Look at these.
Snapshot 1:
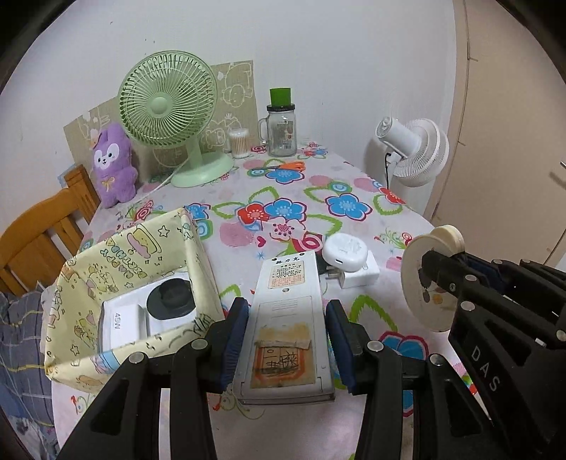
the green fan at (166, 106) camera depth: 11.4 inches
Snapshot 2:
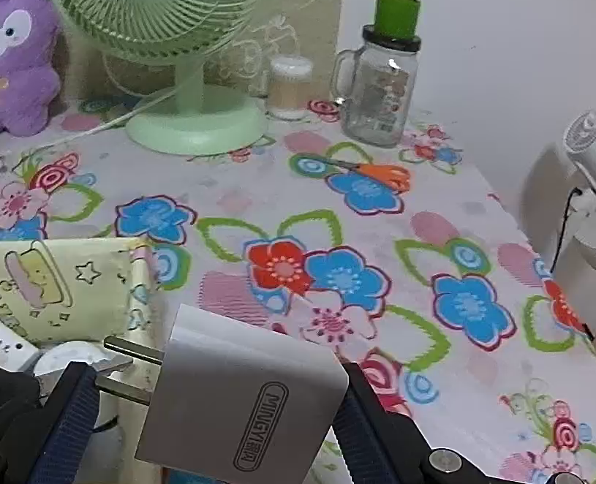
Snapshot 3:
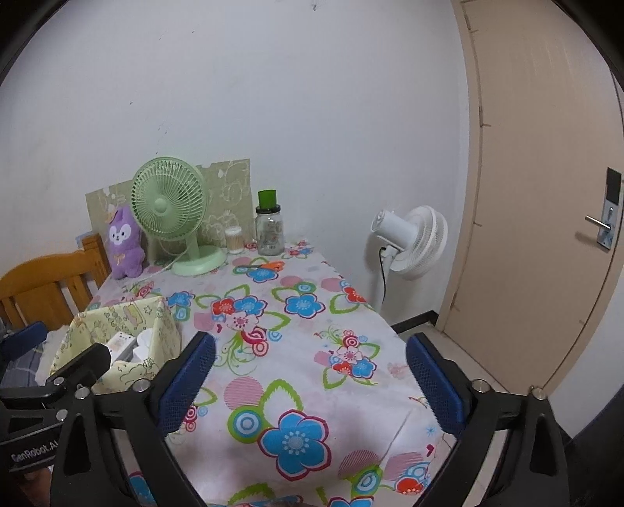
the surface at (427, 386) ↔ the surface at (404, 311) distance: 50.7 inches
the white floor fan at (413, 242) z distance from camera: 30.7 inches
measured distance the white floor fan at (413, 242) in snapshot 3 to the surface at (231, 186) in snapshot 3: 25.1 inches
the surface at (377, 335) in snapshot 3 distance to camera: 15.5 inches
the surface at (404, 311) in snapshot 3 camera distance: 49.7 inches
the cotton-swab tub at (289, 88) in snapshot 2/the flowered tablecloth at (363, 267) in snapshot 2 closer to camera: The flowered tablecloth
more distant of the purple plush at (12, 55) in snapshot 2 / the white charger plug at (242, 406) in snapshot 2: The purple plush
